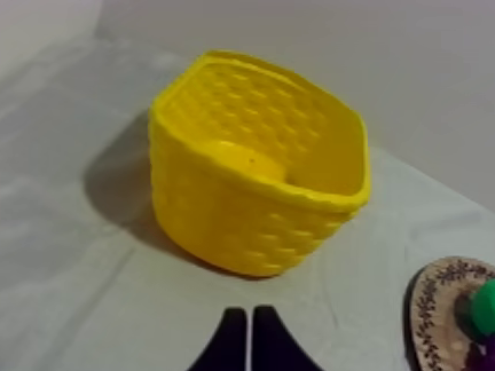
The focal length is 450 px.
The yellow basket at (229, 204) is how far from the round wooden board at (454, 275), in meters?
around 0.308 m
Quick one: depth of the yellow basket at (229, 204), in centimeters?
around 34.4 cm
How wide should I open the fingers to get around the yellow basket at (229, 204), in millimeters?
around 179 mm
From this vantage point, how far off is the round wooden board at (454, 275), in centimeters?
around 48.2 cm
